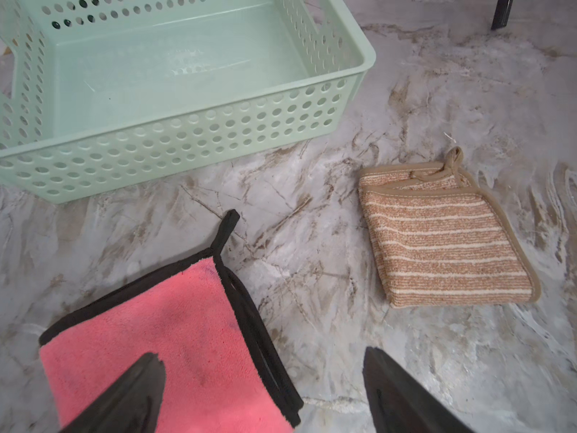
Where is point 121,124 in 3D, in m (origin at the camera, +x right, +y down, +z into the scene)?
(-0.128, -0.066, 0.173)

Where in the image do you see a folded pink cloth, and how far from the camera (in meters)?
(161, 338), 0.173 meters

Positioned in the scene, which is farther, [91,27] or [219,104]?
[91,27]

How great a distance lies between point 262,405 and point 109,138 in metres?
0.22

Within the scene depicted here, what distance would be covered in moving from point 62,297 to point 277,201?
0.689 feet

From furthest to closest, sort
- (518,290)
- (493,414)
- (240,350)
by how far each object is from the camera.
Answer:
1. (518,290)
2. (493,414)
3. (240,350)

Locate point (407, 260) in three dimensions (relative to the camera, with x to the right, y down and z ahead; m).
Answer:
(0.105, 0.037, 0.229)

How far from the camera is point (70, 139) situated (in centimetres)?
16.5

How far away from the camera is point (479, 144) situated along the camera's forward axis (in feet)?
0.98

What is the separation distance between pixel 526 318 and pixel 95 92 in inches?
19.43

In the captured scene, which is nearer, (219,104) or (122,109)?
(219,104)

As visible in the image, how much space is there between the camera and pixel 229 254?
222 millimetres

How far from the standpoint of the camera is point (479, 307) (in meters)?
0.23

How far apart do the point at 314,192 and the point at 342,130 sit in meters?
0.08

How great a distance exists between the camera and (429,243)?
24.5 centimetres

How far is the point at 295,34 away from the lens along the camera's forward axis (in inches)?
12.49

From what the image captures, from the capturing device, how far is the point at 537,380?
0.21 metres

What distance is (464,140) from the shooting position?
29.9 cm
